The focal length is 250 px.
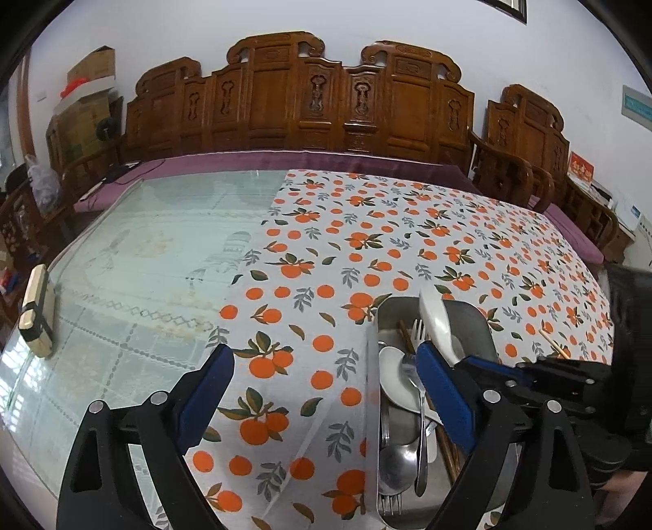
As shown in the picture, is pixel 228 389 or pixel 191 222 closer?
pixel 228 389

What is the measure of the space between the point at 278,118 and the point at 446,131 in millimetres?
862

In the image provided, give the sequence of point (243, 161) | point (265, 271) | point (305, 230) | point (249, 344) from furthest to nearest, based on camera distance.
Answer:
point (243, 161)
point (305, 230)
point (265, 271)
point (249, 344)

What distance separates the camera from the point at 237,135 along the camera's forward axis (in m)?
1.12

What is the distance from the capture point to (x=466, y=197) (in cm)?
57.8

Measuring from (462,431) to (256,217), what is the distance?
442 millimetres

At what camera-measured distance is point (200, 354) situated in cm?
24.2

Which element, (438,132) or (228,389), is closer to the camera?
(228,389)

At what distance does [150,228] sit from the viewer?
1.374 feet

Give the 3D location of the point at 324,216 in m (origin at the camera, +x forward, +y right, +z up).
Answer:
(0.444, -0.003, 0.110)

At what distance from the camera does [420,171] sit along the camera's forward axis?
999 millimetres

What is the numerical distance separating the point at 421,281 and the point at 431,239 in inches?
4.63

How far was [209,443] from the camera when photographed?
17.2 centimetres

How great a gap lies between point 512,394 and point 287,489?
0.18m

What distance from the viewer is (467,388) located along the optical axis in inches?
2.94

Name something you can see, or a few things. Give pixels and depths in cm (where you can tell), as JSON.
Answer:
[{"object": "tray", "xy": [477, 322], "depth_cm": 23.1}, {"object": "held white spoon", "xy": [436, 322], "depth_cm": 17.4}, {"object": "wooden block", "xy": [37, 318]}, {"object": "bare glass tabletop", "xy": [143, 253]}]

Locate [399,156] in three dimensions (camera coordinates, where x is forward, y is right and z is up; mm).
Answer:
(1114, 372, 606)

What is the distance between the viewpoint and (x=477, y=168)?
0.95 m
